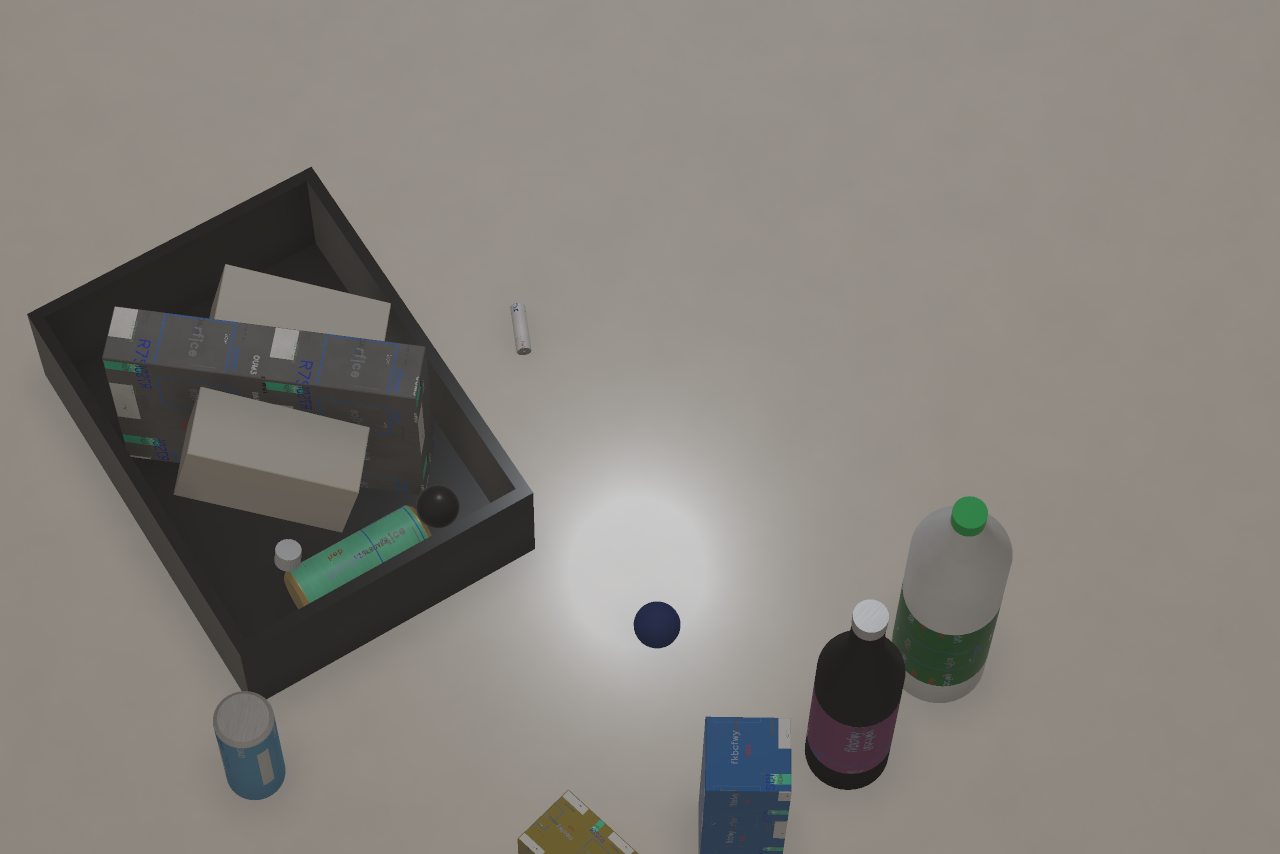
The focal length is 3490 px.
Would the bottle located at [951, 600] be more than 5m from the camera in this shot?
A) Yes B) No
B
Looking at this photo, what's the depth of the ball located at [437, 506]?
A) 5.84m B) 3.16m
B
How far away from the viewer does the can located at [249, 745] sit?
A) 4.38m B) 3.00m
B
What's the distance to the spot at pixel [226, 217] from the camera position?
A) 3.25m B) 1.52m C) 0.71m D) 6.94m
A
